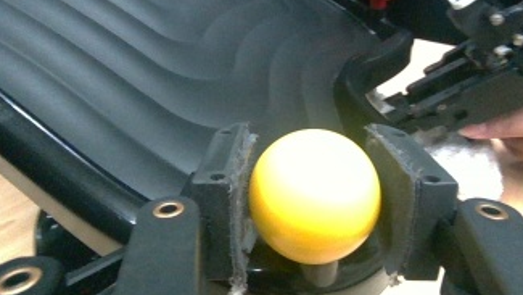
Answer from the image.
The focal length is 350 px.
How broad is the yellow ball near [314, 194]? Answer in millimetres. 34 millimetres
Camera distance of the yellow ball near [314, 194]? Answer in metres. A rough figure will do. About 0.08 metres.
